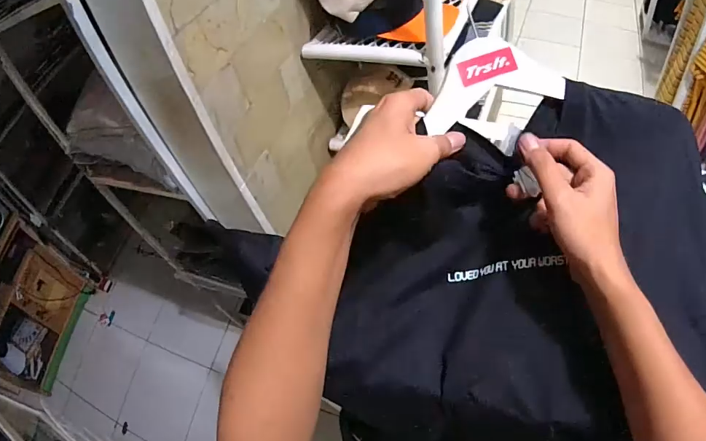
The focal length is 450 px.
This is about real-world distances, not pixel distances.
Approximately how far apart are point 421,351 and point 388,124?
23.2 centimetres

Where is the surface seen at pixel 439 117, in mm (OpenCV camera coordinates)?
(72, -90, 378)

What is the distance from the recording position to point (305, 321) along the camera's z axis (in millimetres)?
326

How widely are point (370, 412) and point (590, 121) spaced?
1.358 ft

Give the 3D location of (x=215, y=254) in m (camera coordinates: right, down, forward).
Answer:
(-0.401, 0.087, 1.258)

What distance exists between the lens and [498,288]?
40.3 cm

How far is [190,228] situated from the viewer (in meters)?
1.234

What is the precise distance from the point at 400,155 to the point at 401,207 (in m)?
0.146

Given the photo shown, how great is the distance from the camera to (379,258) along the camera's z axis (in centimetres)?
47.8

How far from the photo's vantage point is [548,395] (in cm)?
38.1

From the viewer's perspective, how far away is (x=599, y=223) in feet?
1.022

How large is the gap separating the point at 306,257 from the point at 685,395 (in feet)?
1.034

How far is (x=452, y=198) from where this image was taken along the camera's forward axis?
0.437 metres

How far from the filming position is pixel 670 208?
0.374m

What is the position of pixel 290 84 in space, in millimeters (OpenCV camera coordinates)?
(-129, -260, 838)

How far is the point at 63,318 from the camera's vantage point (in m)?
1.796
